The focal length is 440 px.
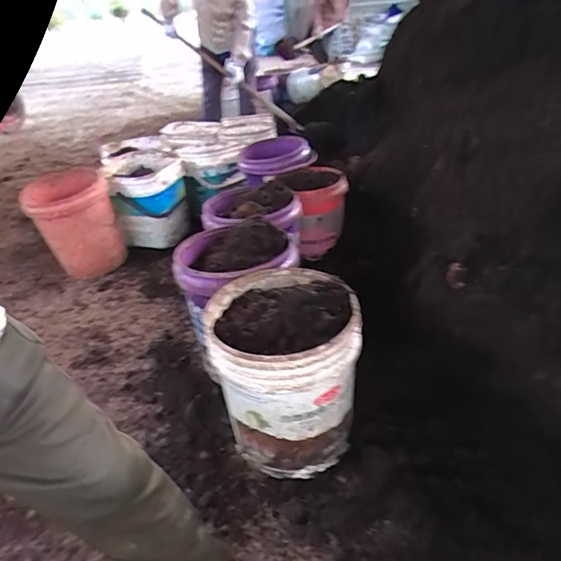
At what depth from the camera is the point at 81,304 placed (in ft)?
5.14

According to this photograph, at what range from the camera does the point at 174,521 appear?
59.5 centimetres

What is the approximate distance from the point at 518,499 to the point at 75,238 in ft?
5.11

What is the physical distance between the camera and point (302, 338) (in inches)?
32.61

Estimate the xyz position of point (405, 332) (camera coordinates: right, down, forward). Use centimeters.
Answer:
(33.1, 13.8, 116.0)

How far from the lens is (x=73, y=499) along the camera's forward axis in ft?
1.56

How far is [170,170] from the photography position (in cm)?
179.6

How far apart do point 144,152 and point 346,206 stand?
3.057 feet

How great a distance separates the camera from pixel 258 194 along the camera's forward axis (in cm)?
137.3

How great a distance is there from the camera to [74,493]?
0.47 meters

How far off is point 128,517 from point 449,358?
32.05 inches

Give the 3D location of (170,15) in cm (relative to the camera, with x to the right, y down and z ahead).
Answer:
(-60.7, -146.3, 241.1)

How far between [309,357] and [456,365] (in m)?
0.48

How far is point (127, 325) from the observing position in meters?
1.45

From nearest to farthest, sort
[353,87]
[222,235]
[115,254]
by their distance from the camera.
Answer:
[222,235]
[115,254]
[353,87]

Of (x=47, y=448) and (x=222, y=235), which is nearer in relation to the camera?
(x=47, y=448)

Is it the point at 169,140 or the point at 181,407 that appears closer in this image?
the point at 181,407

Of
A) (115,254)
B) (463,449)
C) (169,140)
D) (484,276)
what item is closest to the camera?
(463,449)

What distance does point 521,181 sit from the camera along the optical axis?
3.997 feet

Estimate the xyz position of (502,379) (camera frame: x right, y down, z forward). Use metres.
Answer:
(0.489, 0.219, 0.961)

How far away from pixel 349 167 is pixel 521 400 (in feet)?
3.86

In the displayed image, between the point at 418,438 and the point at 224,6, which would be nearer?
the point at 418,438

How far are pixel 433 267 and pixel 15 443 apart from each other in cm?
100.8
